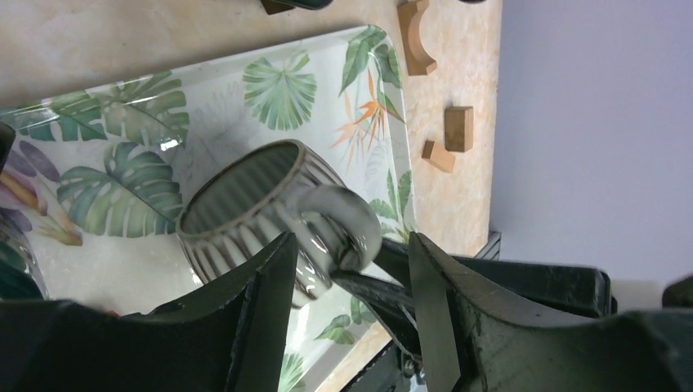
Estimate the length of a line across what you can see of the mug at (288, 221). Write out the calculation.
True size ≈ 8.8 cm
Edges: (201, 279), (344, 185)
Size in pixels = √((344 - 201)² + (279 - 185)²) = 171 px
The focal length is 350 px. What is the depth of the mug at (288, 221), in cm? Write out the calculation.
Depth = focal length · true size / size in pixels = 350 · 8.8 / 171 = 18.0 cm
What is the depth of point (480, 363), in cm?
6.6
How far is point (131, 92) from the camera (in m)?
0.19
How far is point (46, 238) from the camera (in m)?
0.18
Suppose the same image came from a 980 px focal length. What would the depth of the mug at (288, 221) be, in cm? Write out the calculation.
Depth = focal length · true size / size in pixels = 980 · 8.8 / 171 = 50.4 cm
